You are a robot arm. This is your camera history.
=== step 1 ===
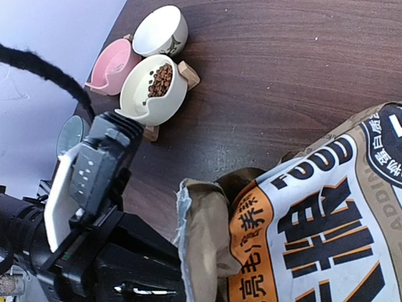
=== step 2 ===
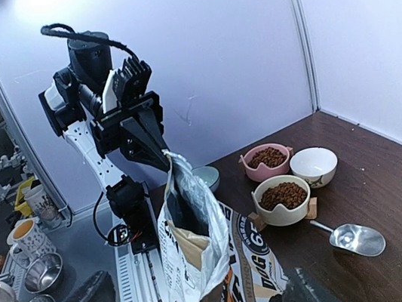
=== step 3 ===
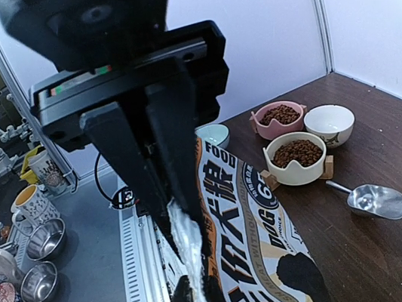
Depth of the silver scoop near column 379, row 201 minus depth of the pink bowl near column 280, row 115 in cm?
-27.3 cm
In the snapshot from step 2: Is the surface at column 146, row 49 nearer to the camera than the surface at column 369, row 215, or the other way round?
The surface at column 369, row 215
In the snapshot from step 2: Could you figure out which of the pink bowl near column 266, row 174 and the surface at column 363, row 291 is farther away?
The pink bowl near column 266, row 174
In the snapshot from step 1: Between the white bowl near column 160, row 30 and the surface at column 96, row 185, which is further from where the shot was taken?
The white bowl near column 160, row 30
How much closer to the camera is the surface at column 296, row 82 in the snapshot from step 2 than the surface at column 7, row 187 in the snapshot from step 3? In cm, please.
196.8 cm
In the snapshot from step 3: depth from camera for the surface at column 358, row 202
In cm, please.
37.8 cm
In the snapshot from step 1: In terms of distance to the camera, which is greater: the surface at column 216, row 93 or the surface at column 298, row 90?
The surface at column 216, row 93
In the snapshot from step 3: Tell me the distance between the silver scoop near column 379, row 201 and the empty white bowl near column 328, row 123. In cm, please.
25.4 cm
